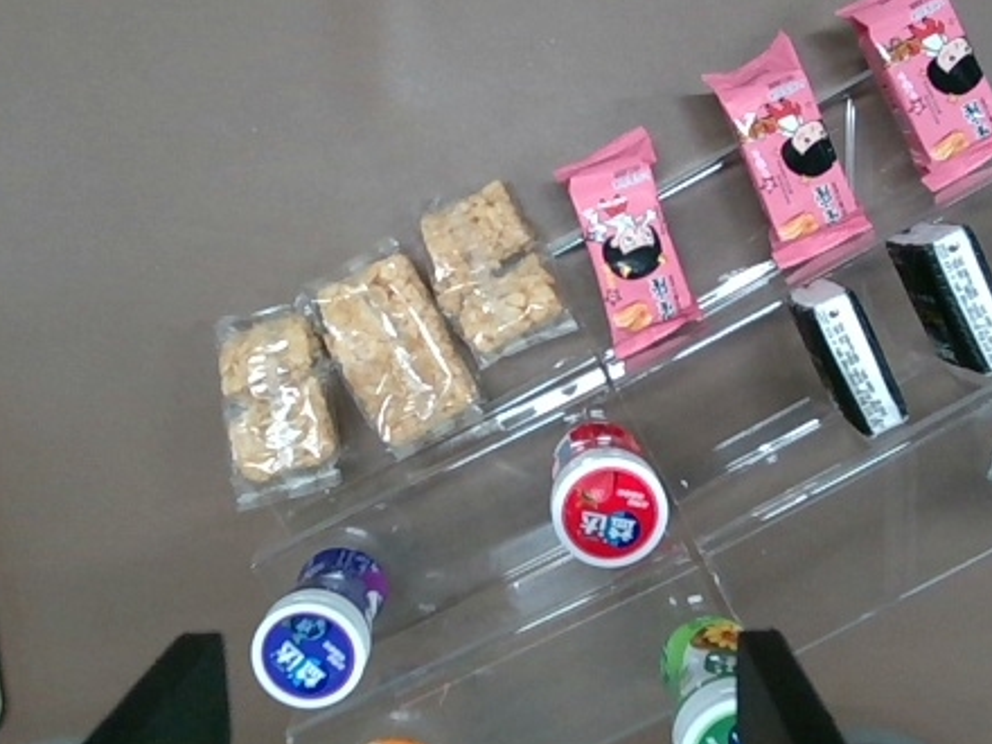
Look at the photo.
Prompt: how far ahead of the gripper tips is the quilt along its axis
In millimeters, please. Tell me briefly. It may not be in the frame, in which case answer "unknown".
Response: unknown

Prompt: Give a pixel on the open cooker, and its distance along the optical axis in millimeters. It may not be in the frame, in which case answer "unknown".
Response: unknown

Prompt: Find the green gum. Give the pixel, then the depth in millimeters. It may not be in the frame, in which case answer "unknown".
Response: (709, 700), 362mm

